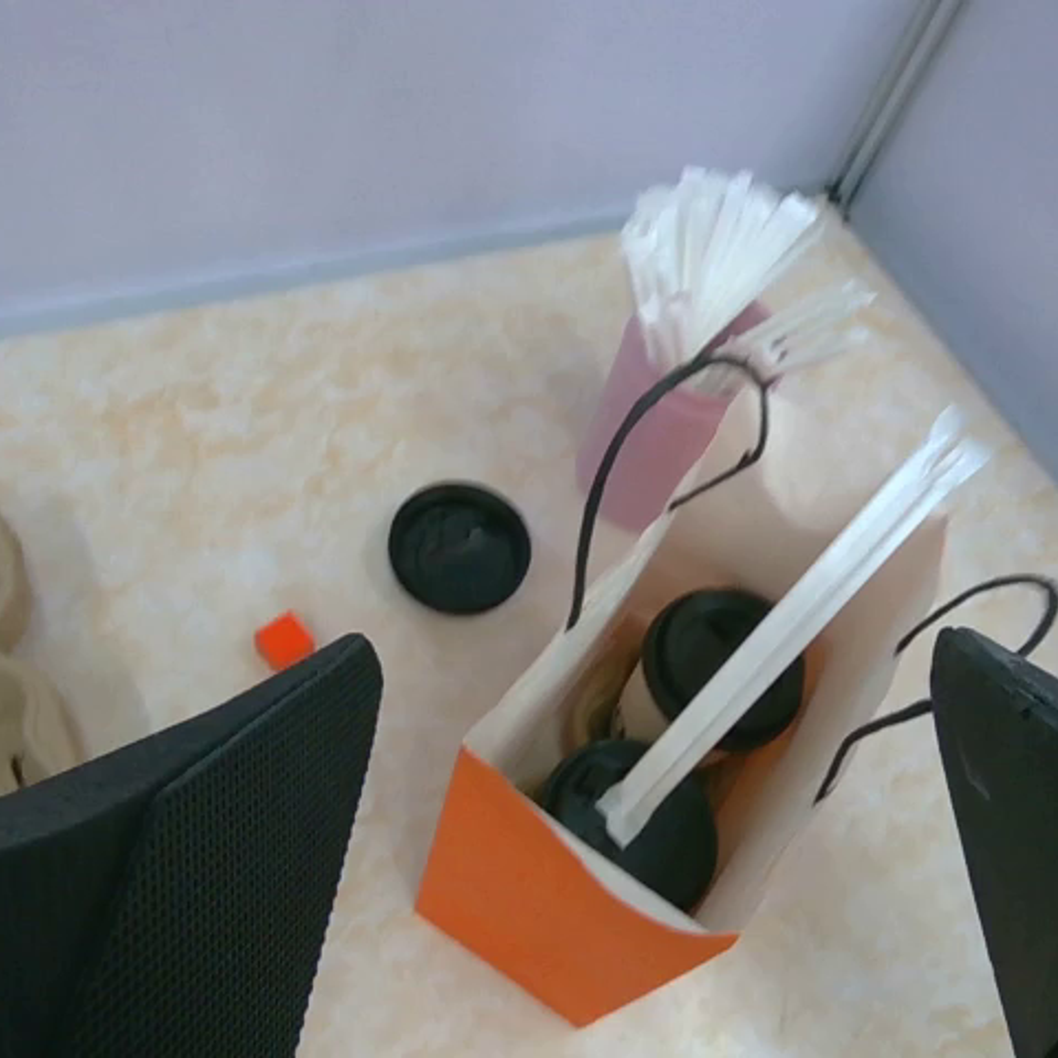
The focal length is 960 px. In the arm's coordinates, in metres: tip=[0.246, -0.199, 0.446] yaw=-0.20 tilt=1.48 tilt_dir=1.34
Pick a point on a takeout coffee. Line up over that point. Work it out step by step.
Takeout coffee: at (697, 644)
Where the gripper would land: (424, 1027)
Gap right in the picture ≈ 0.106 m
Gap up in the picture ≈ 0.165 m
Picture right, in the arm's axes = (cos(yaw), sin(yaw)) = (cos(-0.20), sin(-0.20)) = (0.980, -0.199)
Picture up, in the arm's axes = (-sin(yaw), cos(yaw)) = (0.199, 0.980)
Move = gap right · picture right + gap up · picture up = 0.106 · (0.980, -0.199) + 0.165 · (0.199, 0.980) = (0.137, 0.141) m
New position = tip + move = (0.246, -0.199) + (0.137, 0.141) = (0.383, -0.058) m
Distance to move = √(0.137² + 0.141²) = 0.197 m
Lined up before moving (within 0.02 m)? 0.197 ≥ 0.02, so no
